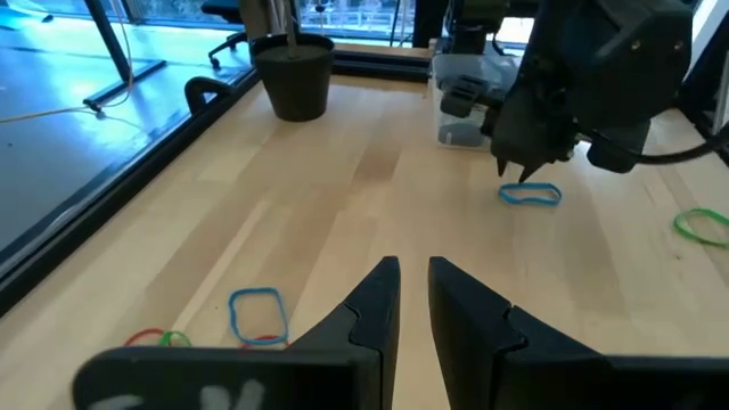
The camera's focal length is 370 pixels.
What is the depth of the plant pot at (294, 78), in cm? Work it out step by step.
True size ≈ 9.6 cm
Edge pixels: (261, 77), (329, 77)
Size in pixels = 329 - 261 = 68 px
Depth = focal length * true size / size in pixels = 370 * 9.6 / 68 = 52.2 cm
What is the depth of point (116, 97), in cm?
259.7
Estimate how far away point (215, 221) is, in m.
0.40
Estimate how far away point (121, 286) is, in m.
0.34
